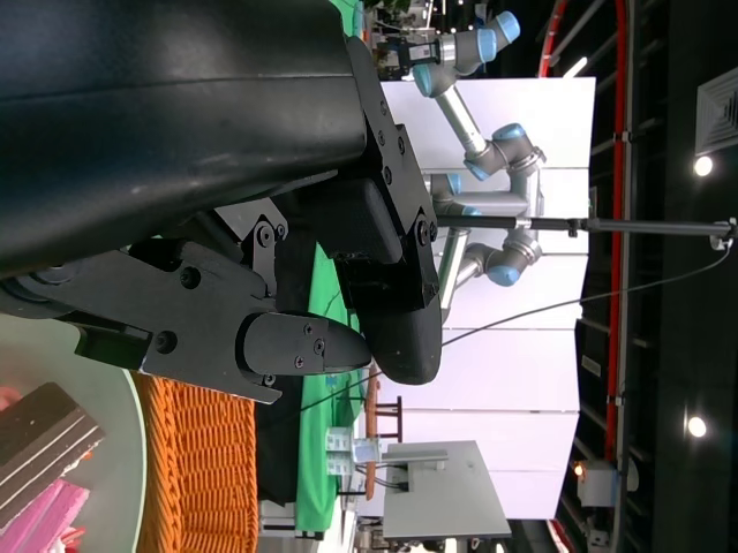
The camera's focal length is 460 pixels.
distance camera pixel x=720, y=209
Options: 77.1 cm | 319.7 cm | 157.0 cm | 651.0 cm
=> 319.7 cm
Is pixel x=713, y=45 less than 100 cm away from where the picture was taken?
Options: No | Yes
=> No
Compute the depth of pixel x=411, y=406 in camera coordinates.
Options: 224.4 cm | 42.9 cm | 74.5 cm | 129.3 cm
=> 224.4 cm
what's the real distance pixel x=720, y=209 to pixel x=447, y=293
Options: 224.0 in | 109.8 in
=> 109.8 in
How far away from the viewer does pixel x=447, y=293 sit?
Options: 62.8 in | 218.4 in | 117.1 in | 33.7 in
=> 62.8 in
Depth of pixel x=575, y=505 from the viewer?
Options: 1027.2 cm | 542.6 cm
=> 542.6 cm
